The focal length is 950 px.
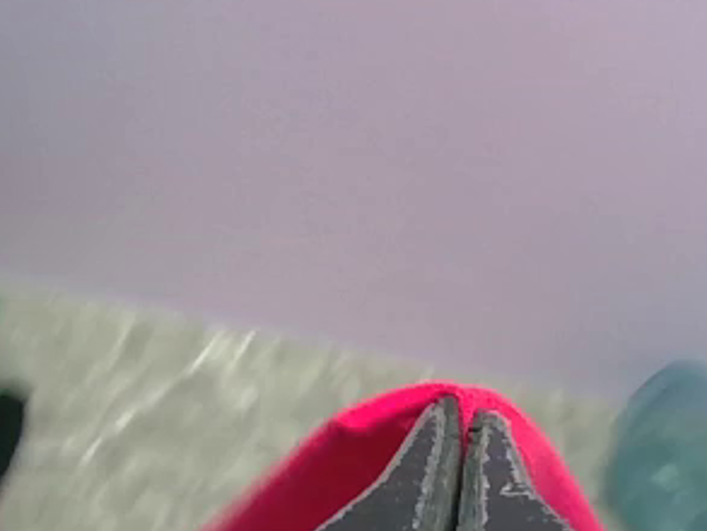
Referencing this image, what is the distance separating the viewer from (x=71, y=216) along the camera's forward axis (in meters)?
0.777

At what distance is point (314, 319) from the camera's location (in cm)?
87.9

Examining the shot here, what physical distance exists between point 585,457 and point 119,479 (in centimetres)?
45.3

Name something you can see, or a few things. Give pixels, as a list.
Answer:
- cloth (355, 457)

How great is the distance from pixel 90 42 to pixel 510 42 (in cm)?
29.3

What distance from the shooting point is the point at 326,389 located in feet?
2.801

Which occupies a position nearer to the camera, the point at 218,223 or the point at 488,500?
the point at 488,500

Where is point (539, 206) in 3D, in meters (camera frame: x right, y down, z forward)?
(0.162, -0.051, 0.814)

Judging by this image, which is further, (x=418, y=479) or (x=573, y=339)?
(x=573, y=339)

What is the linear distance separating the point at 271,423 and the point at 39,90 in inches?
12.14

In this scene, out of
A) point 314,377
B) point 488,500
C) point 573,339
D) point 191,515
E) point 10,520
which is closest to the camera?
point 488,500

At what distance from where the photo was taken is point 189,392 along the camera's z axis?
2.605 feet

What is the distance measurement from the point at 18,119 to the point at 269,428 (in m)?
0.299

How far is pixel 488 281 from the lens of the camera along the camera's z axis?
0.870m

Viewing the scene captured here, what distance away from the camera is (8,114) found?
0.713 m

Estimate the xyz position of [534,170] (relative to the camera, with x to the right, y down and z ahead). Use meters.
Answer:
(0.153, -0.080, 0.787)

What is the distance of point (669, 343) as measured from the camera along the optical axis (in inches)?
37.67

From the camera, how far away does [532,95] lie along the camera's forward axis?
0.736m
